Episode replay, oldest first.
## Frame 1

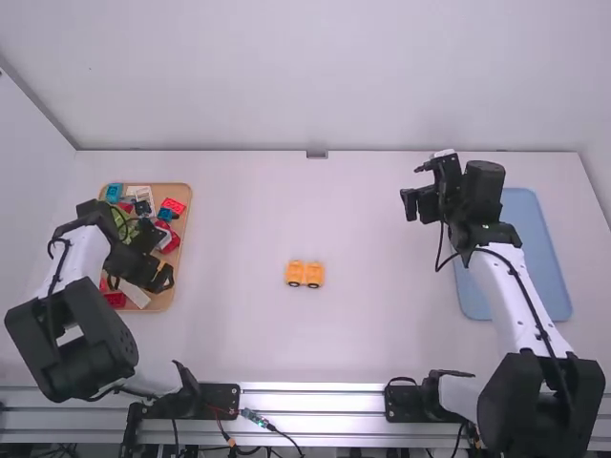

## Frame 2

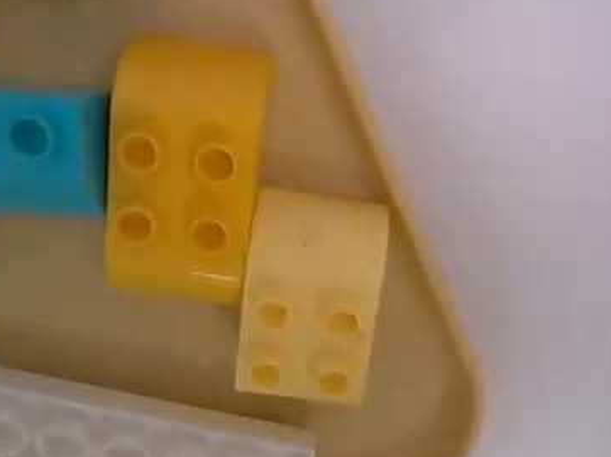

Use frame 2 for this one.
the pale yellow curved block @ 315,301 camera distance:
0.154 meters.
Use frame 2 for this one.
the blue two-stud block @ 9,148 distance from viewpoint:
0.131 meters.
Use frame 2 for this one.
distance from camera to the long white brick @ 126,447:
0.174 meters.
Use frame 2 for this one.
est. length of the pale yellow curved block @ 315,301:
0.050 meters.
